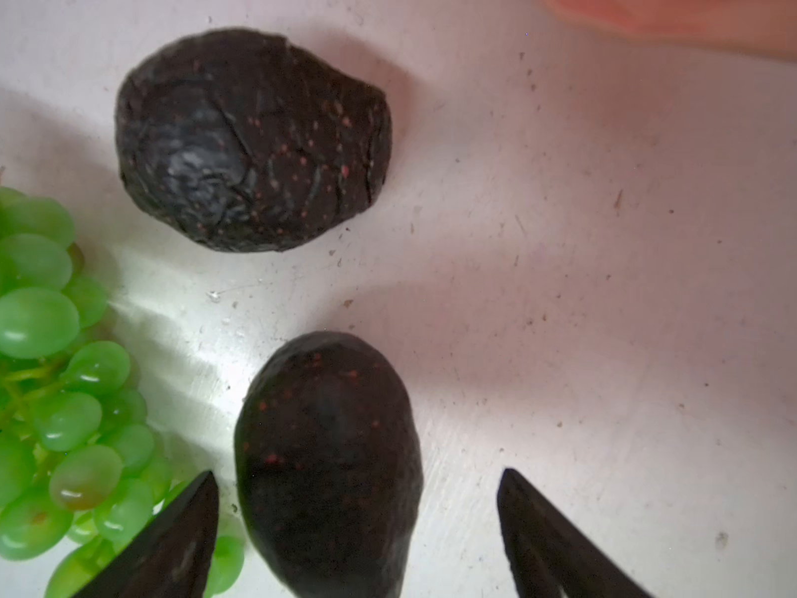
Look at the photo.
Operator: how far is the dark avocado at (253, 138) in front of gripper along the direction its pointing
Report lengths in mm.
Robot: 27 millimeters
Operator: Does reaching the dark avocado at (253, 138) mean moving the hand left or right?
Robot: left
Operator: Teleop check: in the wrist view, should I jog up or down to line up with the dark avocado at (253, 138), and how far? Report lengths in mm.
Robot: up 83 millimeters
